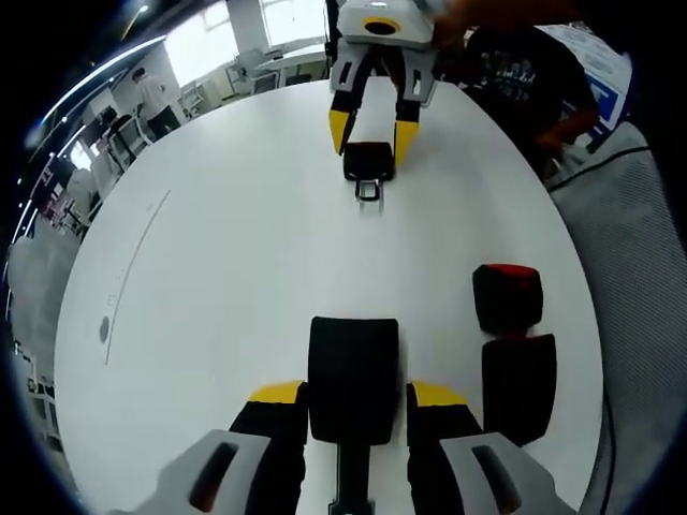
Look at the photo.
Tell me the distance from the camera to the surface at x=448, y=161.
roughly 22.3 centimeters

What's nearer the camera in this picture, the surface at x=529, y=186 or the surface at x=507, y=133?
the surface at x=529, y=186

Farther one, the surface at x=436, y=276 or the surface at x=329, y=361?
the surface at x=436, y=276

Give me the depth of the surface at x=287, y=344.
roughly 14.7 centimeters

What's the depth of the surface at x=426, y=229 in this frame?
roughly 18.1 centimeters

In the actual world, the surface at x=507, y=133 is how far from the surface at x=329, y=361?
roughly 42.2 centimeters

